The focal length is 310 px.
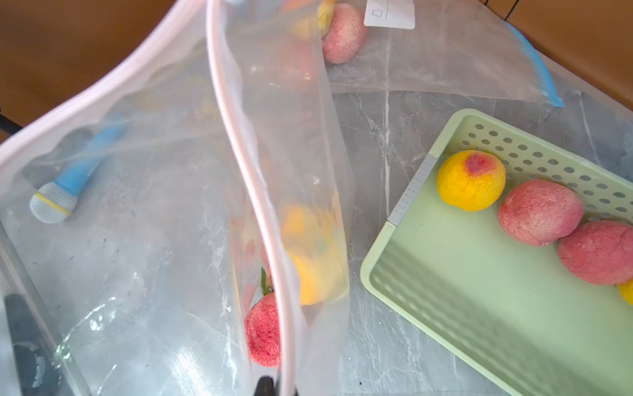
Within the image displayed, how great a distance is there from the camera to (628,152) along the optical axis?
422mm

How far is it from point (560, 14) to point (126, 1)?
0.608 metres

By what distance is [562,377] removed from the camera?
347mm

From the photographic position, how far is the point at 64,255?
40.0cm

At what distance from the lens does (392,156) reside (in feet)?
1.402

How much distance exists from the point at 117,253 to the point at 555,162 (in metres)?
0.526

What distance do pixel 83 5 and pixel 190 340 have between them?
18.58 inches

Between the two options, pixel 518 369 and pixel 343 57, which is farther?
pixel 343 57

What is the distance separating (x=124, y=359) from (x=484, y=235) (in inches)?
18.27

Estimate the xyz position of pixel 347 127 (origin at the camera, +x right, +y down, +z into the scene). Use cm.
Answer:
(4.0, -9.0, 44.2)

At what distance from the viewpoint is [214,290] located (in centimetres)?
38.2

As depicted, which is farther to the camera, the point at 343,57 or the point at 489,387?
the point at 343,57

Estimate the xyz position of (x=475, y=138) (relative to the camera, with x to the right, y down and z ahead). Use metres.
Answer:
(0.174, -0.060, 0.376)

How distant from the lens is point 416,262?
15.06 inches

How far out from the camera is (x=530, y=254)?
381 mm

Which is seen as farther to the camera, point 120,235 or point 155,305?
point 120,235

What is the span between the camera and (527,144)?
34.6cm
